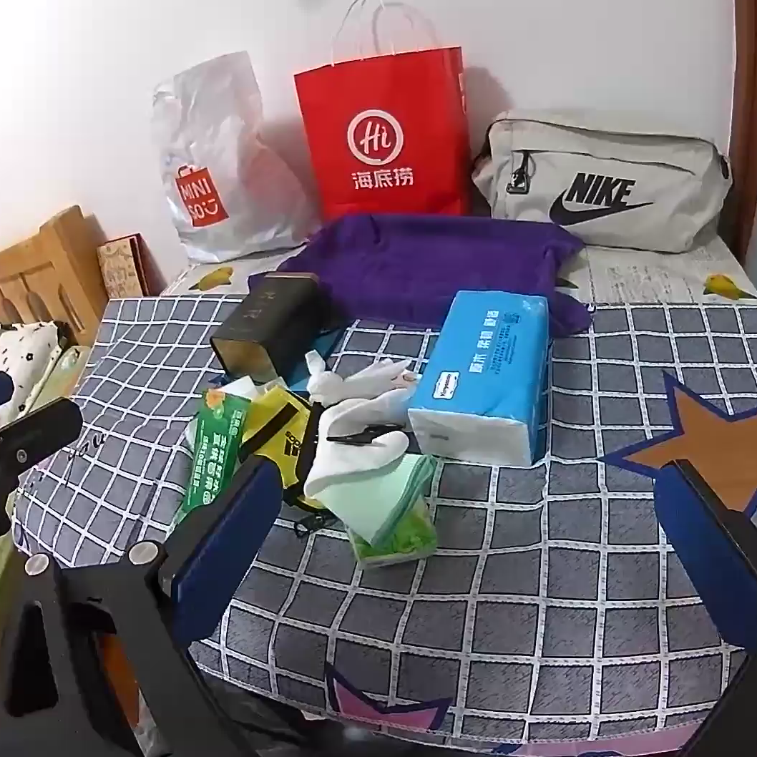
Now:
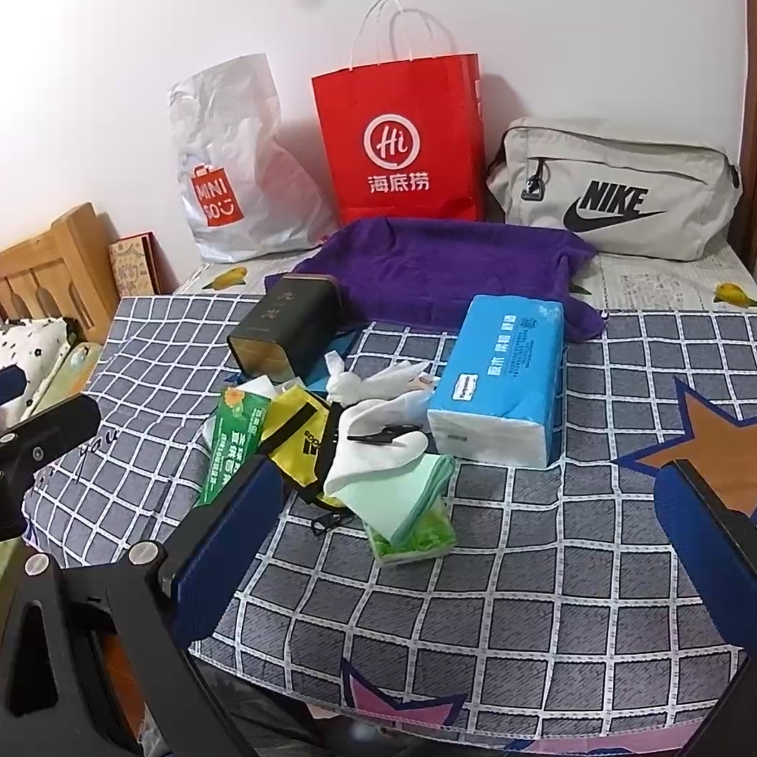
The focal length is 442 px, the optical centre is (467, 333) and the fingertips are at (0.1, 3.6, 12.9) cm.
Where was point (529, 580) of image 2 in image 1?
[512, 582]
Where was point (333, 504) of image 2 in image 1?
[315, 506]
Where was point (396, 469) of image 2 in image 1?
[376, 469]
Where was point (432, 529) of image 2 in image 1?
[414, 531]
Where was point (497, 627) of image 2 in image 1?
[481, 631]
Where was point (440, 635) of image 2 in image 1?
[423, 638]
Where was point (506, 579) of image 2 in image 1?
[490, 581]
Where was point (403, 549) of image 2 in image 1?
[384, 552]
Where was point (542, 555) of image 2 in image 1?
[526, 556]
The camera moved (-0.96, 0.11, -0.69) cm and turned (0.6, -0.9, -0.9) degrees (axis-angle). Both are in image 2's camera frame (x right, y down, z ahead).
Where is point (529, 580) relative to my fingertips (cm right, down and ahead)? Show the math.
Same point in image 1: (512, 582)
Lens distortion: too large to triangulate
Estimated depth ≈ 24.5 cm
Right of the camera ≈ 3.8 cm
Down from the camera ≈ 15.5 cm
From the fingertips = (right, down, depth) - fingertips = (3.8, 15.5, 24.5) - (0.1, 3.6, 12.9) = (3.7, 11.9, 11.6) cm
Would closing now pinch that exact spot? no
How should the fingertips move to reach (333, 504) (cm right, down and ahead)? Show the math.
Same point in image 1: (315, 506)
Lens distortion: too large to triangulate
Estimated depth ≈ 29.7 cm
Right of the camera ≈ -9.9 cm
Down from the camera ≈ 12.6 cm
From the fingertips = (right, down, depth) - fingertips = (-9.9, 12.6, 29.7) - (0.1, 3.6, 12.9) = (-10.0, 9.0, 16.8) cm
Would closing now pinch that exact spot? no
